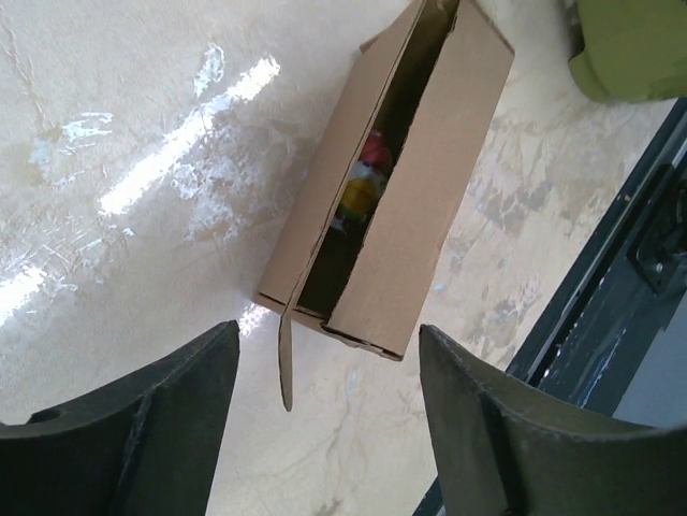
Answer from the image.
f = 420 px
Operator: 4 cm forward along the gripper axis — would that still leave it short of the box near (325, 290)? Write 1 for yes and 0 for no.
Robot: 1
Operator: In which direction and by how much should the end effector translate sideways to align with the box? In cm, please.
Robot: My estimate is 0.7 cm left.
